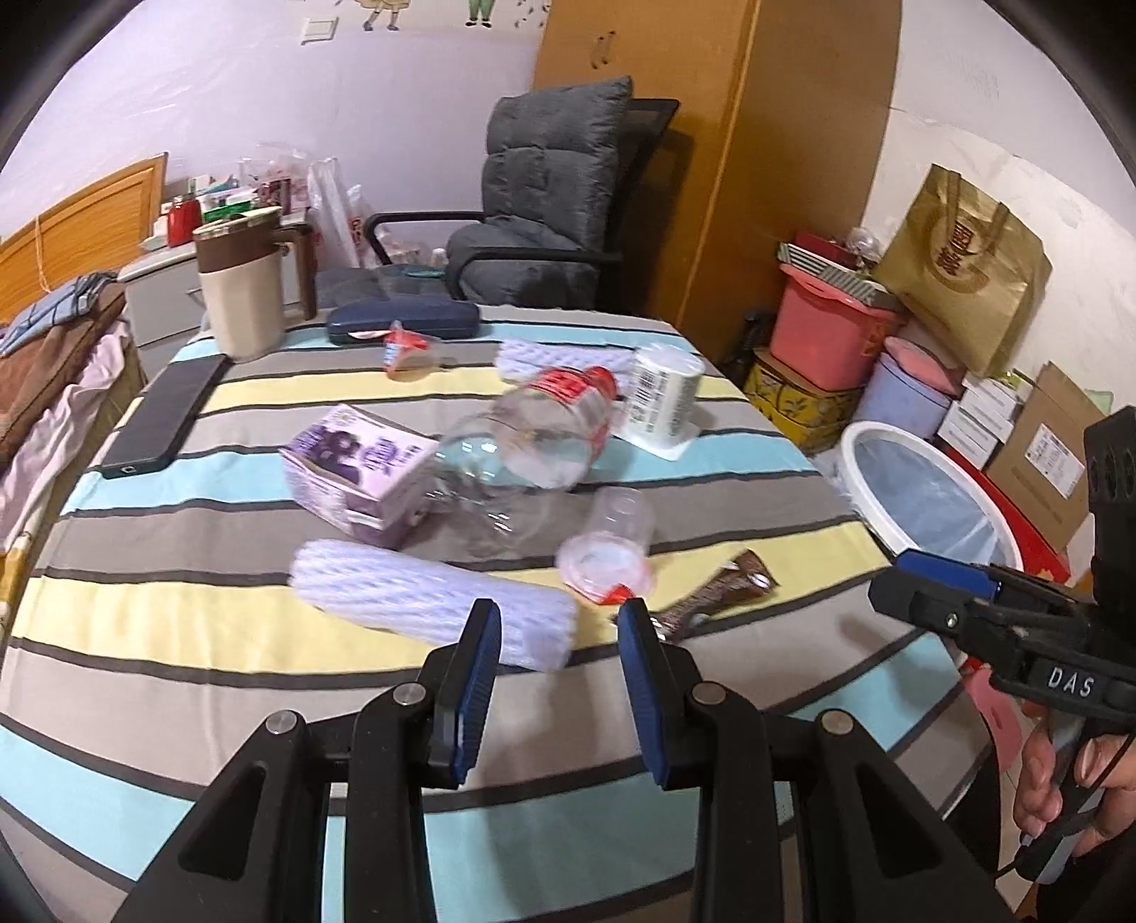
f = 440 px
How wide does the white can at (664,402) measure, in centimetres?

4.5

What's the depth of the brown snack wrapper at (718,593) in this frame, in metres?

0.188

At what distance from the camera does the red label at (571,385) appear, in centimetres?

22.3

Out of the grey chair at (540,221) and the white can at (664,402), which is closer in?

white can

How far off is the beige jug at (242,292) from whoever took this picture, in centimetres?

26.5

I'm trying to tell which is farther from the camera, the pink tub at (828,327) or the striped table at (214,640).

pink tub

